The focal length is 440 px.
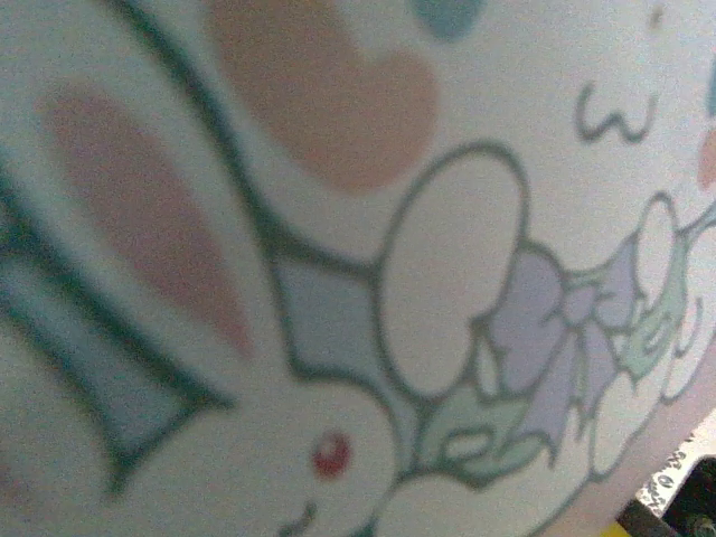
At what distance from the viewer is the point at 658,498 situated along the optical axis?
0.513 meters
